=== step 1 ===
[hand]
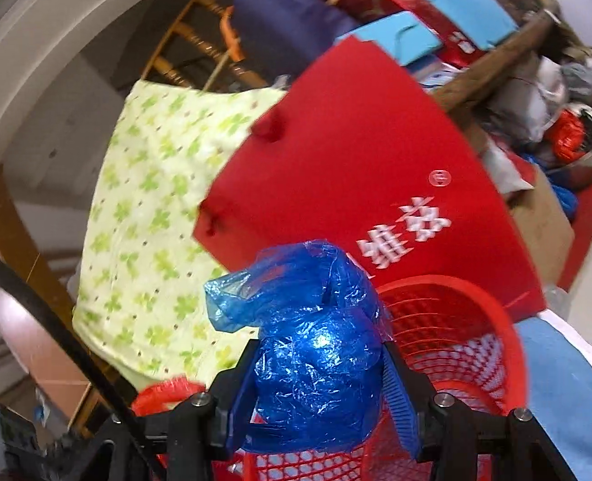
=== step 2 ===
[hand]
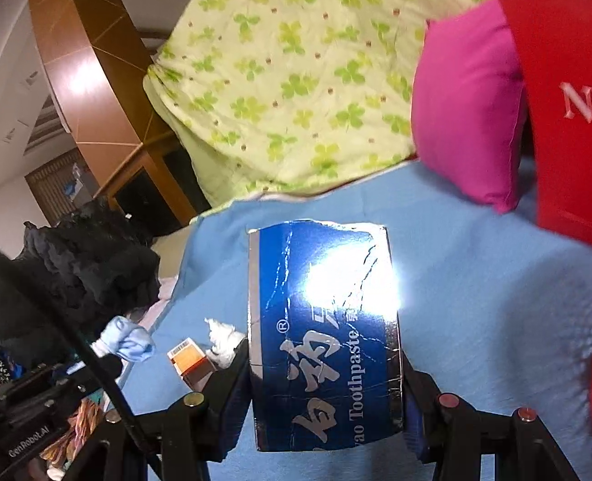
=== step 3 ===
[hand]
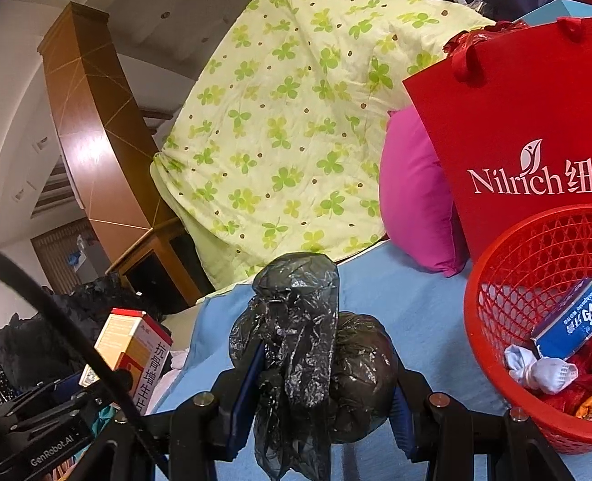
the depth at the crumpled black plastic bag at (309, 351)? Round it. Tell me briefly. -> Somewhere near 0.09 metres.
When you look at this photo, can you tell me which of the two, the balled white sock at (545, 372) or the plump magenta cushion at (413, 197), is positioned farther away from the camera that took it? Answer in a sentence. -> That's the plump magenta cushion.
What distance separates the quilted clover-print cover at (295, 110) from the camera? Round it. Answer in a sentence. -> The quilted clover-print cover at (295, 110) sits about 1.05 metres away.
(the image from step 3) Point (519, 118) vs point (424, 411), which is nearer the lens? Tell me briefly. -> Point (424, 411), it seems.
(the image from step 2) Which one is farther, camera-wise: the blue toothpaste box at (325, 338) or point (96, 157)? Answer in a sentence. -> Point (96, 157), it's more distant.
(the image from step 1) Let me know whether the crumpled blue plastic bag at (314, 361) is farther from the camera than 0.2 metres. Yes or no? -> no
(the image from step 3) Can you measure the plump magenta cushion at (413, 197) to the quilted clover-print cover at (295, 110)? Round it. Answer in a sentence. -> The distance is about 0.76 metres.
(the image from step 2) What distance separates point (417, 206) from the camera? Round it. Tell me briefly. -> Depth: 0.45 metres.
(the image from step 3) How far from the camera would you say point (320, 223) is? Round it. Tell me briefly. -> Maybe 1.03 metres.
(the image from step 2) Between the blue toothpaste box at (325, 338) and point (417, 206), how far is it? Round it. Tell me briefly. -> Around 0.42 metres, point to point.
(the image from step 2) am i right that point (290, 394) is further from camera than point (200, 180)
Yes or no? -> no
